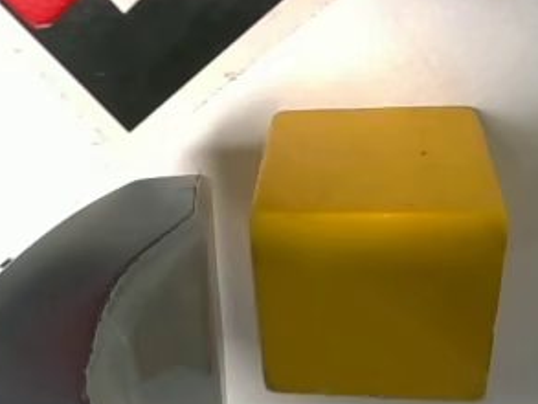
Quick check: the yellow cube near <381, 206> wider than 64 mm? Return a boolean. false
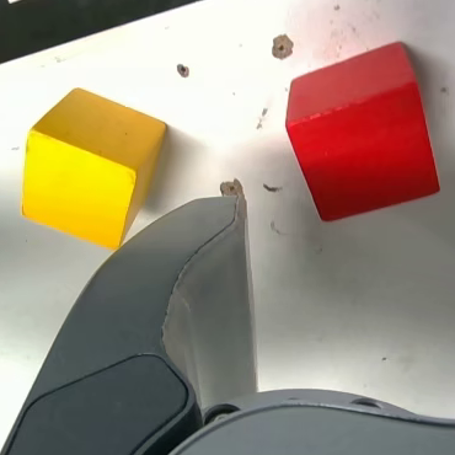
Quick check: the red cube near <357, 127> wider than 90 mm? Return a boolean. false
